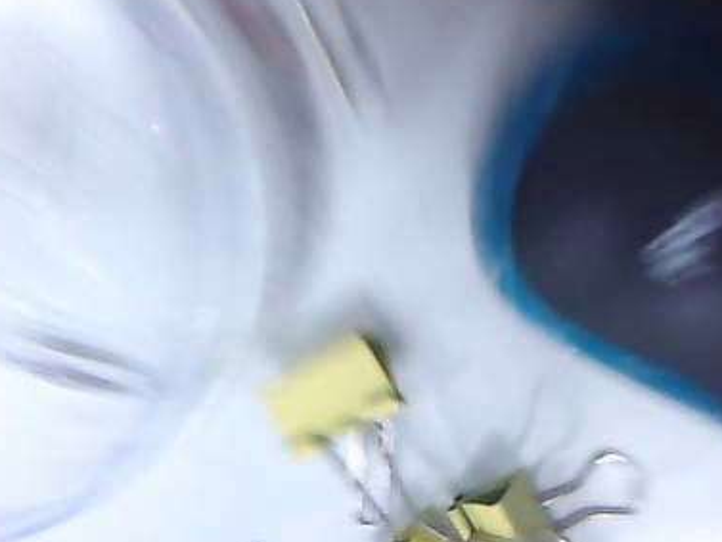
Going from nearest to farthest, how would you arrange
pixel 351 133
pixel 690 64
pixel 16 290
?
1. pixel 690 64
2. pixel 351 133
3. pixel 16 290

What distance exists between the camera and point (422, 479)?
0.18 meters

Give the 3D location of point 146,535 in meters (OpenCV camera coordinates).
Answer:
(-0.047, 0.057, 0.198)

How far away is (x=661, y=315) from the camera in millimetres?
129

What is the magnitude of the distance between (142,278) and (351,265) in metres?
0.04

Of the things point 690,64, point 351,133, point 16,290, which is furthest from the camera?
point 16,290

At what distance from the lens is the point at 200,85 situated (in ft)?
0.54

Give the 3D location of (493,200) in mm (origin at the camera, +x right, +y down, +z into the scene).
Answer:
(22, -12, 142)

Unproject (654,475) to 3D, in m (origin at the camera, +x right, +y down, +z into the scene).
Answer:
(0.059, 0.041, 0.174)

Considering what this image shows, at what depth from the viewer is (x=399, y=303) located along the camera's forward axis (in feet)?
0.56

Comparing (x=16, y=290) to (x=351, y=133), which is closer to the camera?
(x=351, y=133)

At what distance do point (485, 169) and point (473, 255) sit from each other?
1.7 cm

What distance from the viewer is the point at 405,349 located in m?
0.17

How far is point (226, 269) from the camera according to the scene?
0.18m

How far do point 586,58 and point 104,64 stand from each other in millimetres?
91

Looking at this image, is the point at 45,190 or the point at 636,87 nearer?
the point at 636,87

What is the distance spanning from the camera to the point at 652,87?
0.398 ft

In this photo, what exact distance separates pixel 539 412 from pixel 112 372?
0.09 m

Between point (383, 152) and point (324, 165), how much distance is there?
1.2 centimetres

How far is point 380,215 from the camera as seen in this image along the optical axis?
16.7 cm

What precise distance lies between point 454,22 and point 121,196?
0.242 feet

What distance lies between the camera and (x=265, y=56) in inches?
6.30

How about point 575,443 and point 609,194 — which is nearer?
point 609,194
